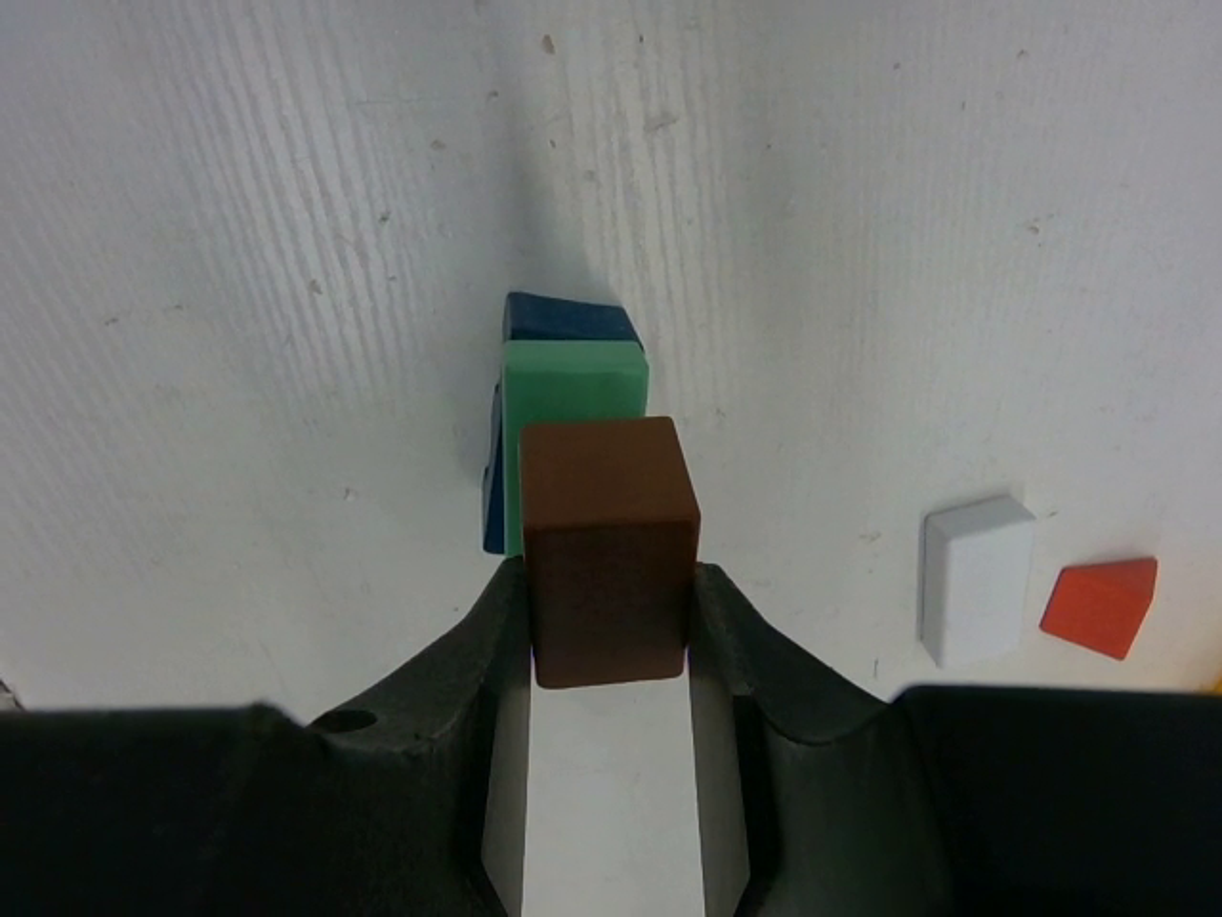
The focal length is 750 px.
Copying the photo's arrangement of the reddish-brown block at (x=608, y=497) and the white block at (x=978, y=545) onto a shelf, which side would the white block at (x=978, y=545) occupy, right or left?
right

To pass between the blue block at (x=531, y=316) and the white block at (x=978, y=545) without going around either, which side of the blue block at (x=531, y=316) should the fingers skim past, left or right?
right

Suppose someone stood far beyond both objects, looking straight back toward the camera. Which would be nearer to them, the green block at (x=558, y=381) or the white block at (x=978, y=545)?
the white block

